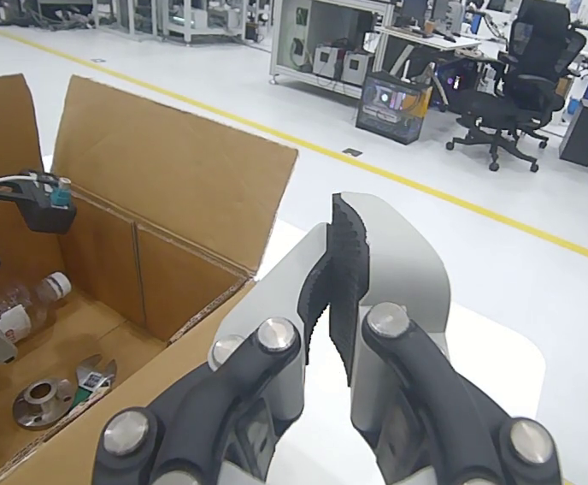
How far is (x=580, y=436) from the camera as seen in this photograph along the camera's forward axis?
3.670 feet

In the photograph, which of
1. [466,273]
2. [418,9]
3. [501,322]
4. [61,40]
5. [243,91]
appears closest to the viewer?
[501,322]

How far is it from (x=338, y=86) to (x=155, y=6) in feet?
8.725

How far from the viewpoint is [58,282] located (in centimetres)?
51.1

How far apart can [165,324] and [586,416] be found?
1334 millimetres

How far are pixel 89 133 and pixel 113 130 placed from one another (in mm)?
35

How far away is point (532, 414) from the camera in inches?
18.59

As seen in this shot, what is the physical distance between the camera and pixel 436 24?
10.998ft

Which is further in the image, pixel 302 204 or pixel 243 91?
pixel 243 91

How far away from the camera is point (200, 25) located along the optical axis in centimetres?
475.3

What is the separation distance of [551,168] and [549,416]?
243.3cm

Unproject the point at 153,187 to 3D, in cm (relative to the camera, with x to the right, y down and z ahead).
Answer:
(-14.5, -5.5, 43.5)

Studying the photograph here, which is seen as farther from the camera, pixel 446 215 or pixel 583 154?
pixel 583 154

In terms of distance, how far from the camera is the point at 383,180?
94.82 inches

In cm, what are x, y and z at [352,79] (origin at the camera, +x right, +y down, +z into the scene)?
(47.5, -139.5, 345.4)

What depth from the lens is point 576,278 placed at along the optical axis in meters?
1.794

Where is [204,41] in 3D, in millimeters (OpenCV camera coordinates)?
(-1113, -2426, 5007)

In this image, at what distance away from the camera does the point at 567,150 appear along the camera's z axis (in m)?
3.172

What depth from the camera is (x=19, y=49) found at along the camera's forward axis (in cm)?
373.1

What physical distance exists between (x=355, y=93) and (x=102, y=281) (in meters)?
3.282

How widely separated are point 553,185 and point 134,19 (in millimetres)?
4729

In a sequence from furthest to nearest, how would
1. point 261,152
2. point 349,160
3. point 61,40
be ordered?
point 61,40 > point 349,160 > point 261,152

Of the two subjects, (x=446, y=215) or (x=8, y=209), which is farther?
(x=446, y=215)
